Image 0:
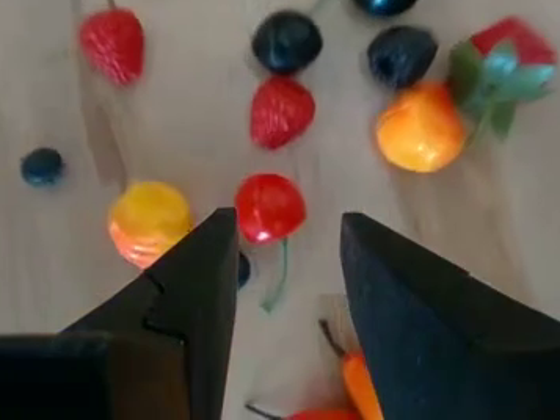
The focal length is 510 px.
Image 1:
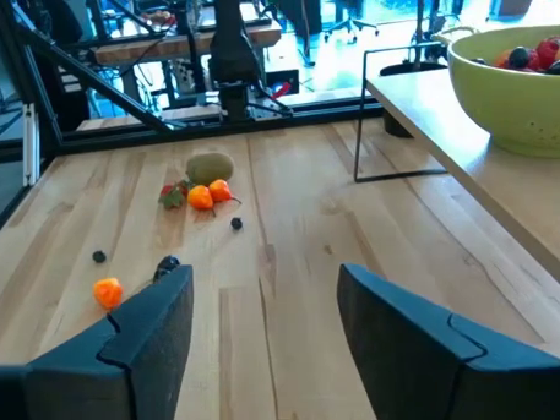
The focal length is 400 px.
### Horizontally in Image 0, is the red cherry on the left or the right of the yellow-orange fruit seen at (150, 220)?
right

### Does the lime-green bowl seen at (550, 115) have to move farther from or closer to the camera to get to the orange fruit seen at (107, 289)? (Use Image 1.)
farther

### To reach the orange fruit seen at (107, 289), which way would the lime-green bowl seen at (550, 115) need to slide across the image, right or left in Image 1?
left

